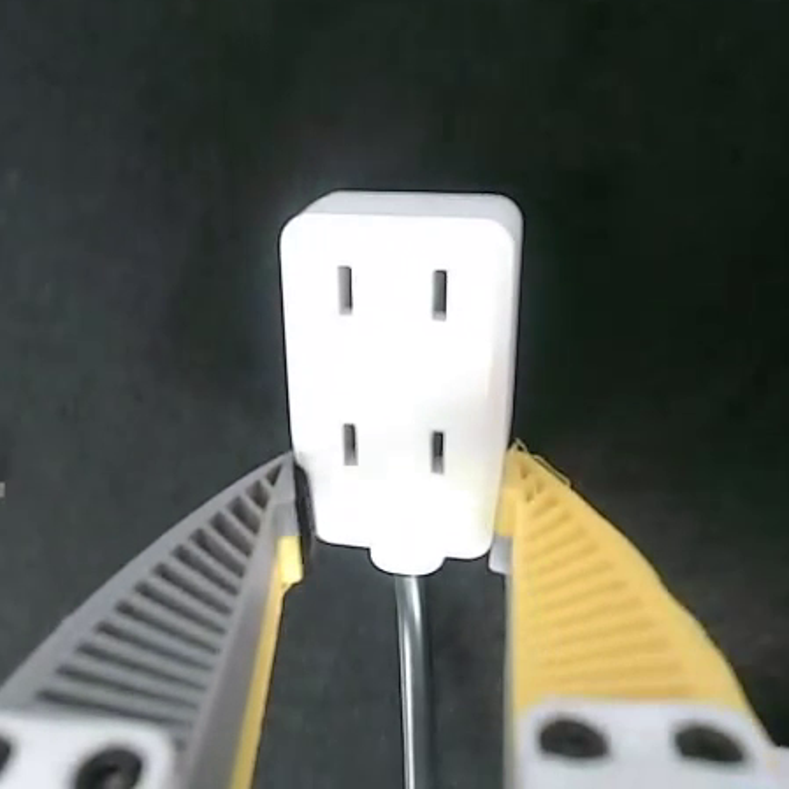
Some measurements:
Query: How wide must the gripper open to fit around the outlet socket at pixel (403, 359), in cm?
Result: 3.0 centimetres
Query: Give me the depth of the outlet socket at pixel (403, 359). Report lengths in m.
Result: 0.102 metres
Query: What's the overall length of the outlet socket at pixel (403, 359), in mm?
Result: 55 millimetres
